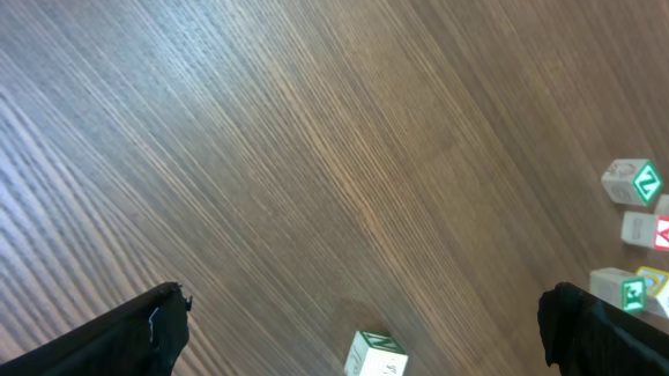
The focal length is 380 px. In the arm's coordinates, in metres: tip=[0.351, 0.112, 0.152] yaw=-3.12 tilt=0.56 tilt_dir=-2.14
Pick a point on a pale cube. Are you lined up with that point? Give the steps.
Pale cube: pixel (666, 294)
Going straight down, the gripper lands at: (287, 219)
Error right in the picture ≈ 0.326 m
Error up in the picture ≈ -0.073 m
Picture right, in the arm's axes = (cos(yaw), sin(yaw)) = (cos(-3.12), sin(-3.12)) = (-1.000, -0.022)
Picture up, in the arm's axes = (-sin(yaw), cos(yaw)) = (0.022, -1.000)
Move = error right × picture right + error up × picture up = 0.326 × (-1.000, -0.022) + (-0.073) × (0.022, -1.000) = (-0.328, 0.066) m
Target = tip + move = (0.351, 0.112) + (-0.328, 0.066) = (0.023, 0.178) m
Distance to move = √((-0.328)² + 0.066²) = 0.335 m
Lined up (within 0.02 m)? 0.335 ≥ 0.02, so no
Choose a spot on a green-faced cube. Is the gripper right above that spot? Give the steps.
Green-faced cube: pixel (617, 285)
Going straight down, the gripper lands at: (287, 219)
Error right in the picture ≈ 0.272 m
Error up in the picture ≈ -0.061 m
Picture right, in the arm's axes = (cos(yaw), sin(yaw)) = (cos(-3.12), sin(-3.12)) = (-1.000, -0.022)
Picture up, in the arm's axes = (-sin(yaw), cos(yaw)) = (0.022, -1.000)
Move = error right × picture right + error up × picture up = 0.272 × (-1.000, -0.022) + (-0.061) × (0.022, -1.000) = (-0.273, 0.055) m
Target = tip + move = (0.351, 0.112) + (-0.273, 0.055) = (0.078, 0.167) m
Distance to move = √((-0.273)² + 0.055²) = 0.278 m
Lined up (within 0.02 m)? 0.278 ≥ 0.02, so no
